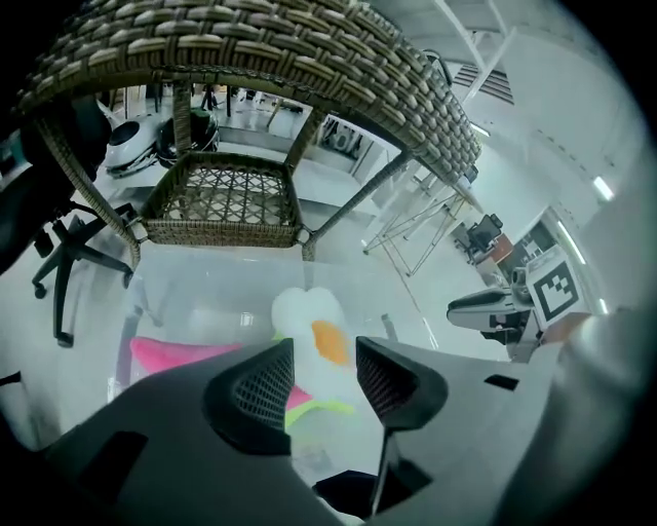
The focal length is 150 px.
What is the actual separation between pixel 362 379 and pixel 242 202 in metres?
0.466

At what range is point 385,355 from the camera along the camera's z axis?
66mm

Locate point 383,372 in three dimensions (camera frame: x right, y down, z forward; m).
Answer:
(0.029, 0.053, 0.065)

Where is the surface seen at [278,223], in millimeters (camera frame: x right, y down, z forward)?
(-124, -111, 393)

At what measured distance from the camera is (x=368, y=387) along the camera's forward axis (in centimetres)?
7.7

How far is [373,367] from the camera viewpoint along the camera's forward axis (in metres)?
0.075

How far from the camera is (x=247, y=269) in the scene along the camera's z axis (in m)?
0.341

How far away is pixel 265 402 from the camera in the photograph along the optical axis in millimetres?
59

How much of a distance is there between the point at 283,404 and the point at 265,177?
1.968ft

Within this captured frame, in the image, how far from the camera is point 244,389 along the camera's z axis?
1.92 inches

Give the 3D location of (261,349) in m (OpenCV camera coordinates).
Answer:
(-0.034, 0.044, 0.072)

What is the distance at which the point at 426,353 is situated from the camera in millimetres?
60

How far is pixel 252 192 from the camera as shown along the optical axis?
421mm

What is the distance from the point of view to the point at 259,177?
1.541 ft
